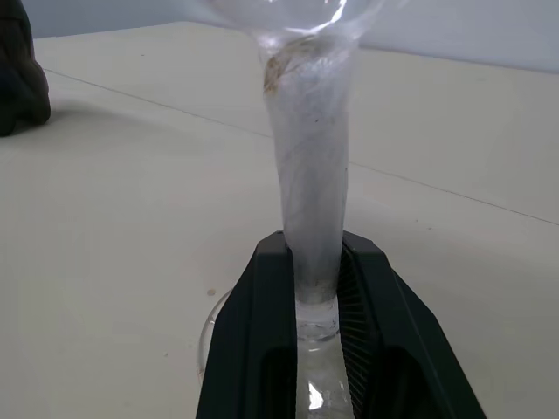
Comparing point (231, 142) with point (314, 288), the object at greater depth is point (231, 142).
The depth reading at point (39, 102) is 26.0 cm.
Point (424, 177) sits 20.8 cm from the camera.
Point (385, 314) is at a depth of 6.3 cm.
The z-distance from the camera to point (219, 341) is 6.1 cm.
